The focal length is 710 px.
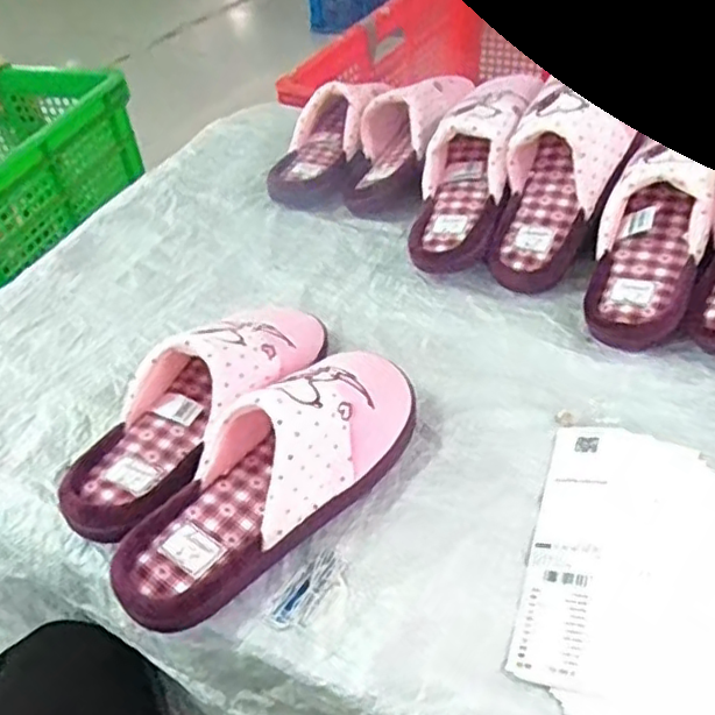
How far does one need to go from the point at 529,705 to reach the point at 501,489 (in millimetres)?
143

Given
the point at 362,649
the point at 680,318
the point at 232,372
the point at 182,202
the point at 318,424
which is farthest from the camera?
the point at 182,202

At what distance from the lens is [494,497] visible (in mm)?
475

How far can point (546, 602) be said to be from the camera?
0.413 meters

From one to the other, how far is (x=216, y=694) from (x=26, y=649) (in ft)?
0.468

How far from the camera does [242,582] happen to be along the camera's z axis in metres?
0.431

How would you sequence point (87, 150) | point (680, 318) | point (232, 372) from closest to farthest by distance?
point (232, 372) → point (680, 318) → point (87, 150)

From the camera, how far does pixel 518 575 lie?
430mm

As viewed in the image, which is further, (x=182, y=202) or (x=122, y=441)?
(x=182, y=202)

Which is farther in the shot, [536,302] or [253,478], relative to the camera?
[536,302]

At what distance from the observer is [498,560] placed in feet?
1.443

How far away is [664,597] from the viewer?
399 millimetres

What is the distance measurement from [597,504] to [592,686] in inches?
4.62

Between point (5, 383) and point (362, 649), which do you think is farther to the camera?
point (5, 383)

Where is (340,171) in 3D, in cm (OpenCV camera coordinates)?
(-1.8, -20.3, 77.3)

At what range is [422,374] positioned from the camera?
57.0cm

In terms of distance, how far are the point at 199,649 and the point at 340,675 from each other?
9.4 centimetres

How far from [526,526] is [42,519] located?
0.326 metres

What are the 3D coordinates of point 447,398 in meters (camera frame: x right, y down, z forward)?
(0.070, 0.032, 0.547)

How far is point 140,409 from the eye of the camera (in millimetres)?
519

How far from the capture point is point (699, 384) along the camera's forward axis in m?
0.532

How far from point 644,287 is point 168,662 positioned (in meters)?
0.453

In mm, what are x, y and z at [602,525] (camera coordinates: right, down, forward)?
(153, 105, 441)
